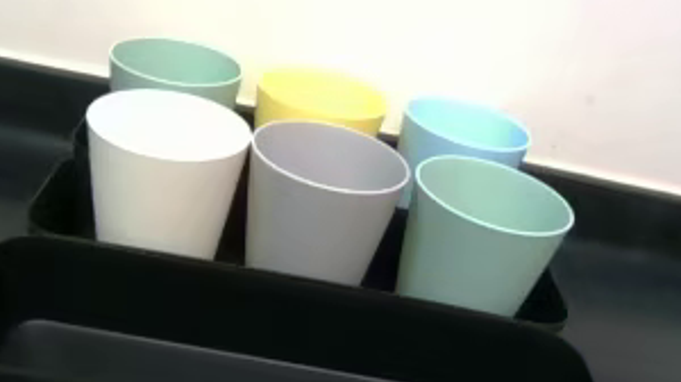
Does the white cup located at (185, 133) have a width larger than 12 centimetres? No
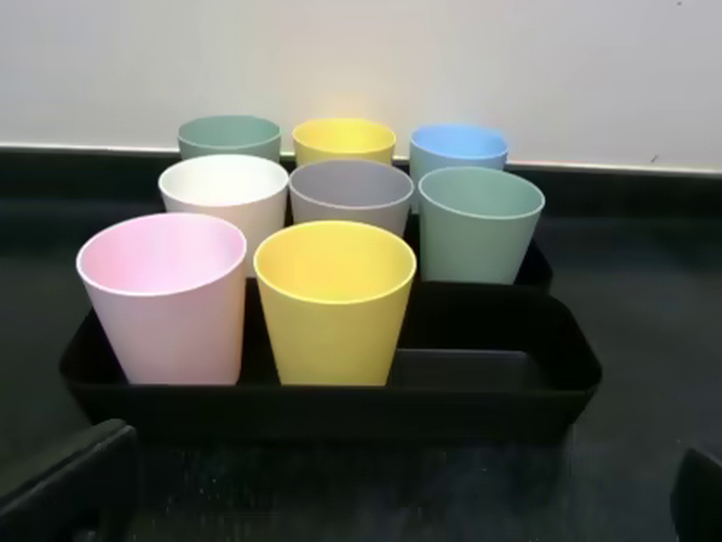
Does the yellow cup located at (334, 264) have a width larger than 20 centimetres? No
